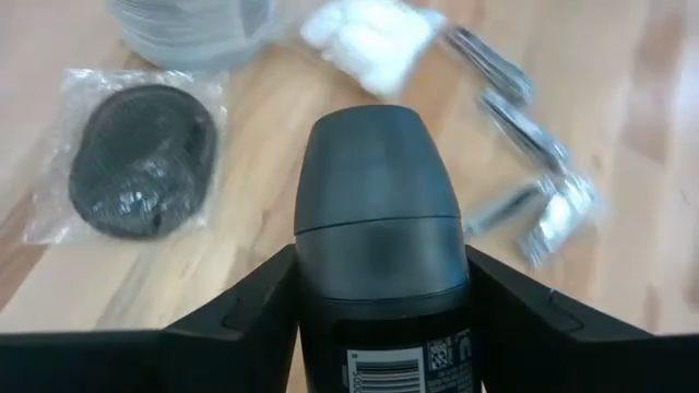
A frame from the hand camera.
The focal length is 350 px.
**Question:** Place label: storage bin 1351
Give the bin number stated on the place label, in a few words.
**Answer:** bin 1351

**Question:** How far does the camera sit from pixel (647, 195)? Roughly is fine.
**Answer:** 26cm.

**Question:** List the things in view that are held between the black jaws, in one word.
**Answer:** bottle

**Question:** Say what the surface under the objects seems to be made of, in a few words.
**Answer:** light brown wood

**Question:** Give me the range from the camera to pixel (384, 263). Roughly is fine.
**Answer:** 7cm.

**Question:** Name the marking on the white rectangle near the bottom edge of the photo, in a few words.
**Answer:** a black-striped barcode

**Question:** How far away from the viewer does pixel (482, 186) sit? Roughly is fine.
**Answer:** 24cm.

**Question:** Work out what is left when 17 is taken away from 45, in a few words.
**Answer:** 28

